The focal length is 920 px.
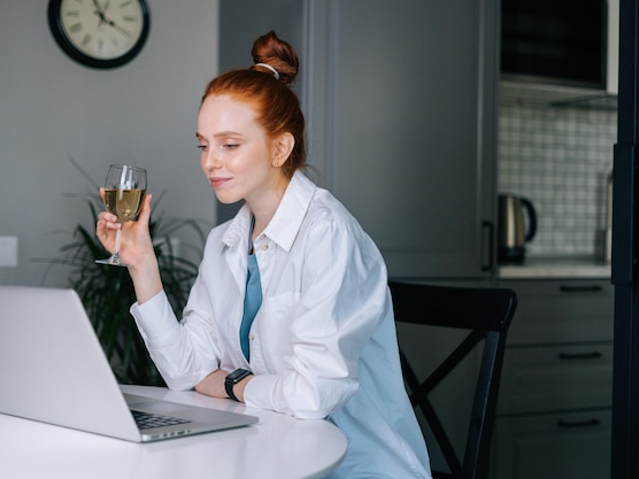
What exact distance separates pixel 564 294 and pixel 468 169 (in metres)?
0.64

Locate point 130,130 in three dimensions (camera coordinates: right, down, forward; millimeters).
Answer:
(-685, -395, 3308)

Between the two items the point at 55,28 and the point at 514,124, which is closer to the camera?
the point at 55,28

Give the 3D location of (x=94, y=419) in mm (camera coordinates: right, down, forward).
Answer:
(-311, 250, 1265)

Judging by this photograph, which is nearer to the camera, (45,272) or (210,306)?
(210,306)

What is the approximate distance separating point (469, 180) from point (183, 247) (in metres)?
1.08

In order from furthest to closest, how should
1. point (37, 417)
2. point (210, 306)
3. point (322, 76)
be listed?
point (322, 76) → point (210, 306) → point (37, 417)

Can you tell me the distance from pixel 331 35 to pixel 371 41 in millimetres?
165

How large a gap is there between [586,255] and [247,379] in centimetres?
304

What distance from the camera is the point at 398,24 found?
3099 mm

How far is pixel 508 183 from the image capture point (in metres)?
4.11

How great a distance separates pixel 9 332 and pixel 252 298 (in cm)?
57

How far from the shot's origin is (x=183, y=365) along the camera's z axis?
5.69 feet

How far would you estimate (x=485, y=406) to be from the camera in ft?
5.99

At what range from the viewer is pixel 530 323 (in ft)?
11.1

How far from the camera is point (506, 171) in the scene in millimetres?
4091

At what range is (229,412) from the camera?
55.7 inches

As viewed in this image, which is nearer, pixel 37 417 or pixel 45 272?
pixel 37 417

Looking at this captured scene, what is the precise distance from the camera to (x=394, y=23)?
3.09 meters

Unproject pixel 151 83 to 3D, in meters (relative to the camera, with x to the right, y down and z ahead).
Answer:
(-0.62, -0.57, 3.35)

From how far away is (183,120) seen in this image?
341 cm

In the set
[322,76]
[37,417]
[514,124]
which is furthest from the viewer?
[514,124]
